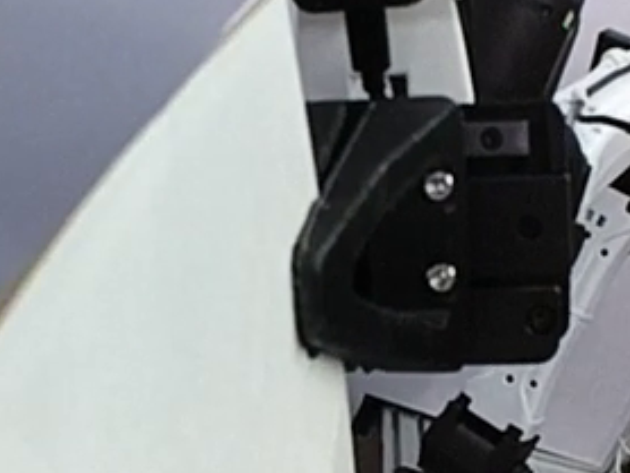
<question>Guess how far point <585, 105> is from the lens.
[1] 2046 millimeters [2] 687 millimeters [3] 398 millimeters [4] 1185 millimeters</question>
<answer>3</answer>
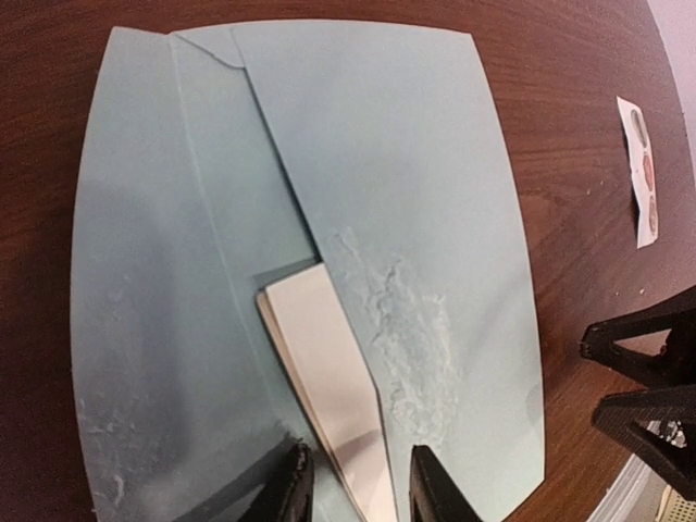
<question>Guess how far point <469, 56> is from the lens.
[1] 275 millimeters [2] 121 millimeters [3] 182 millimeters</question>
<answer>2</answer>
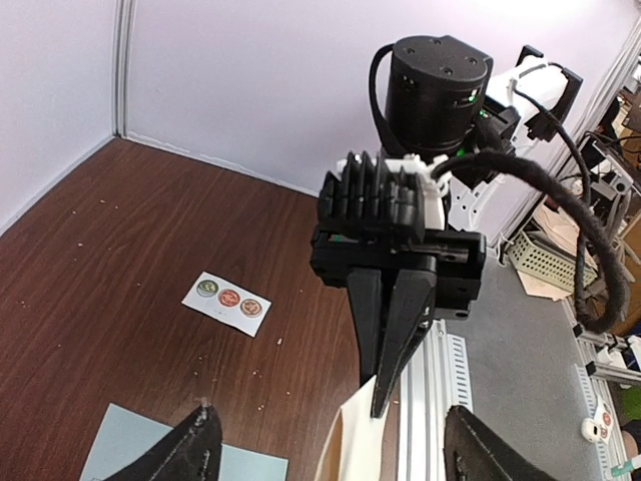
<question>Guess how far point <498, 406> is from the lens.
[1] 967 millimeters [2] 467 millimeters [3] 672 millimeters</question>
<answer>2</answer>
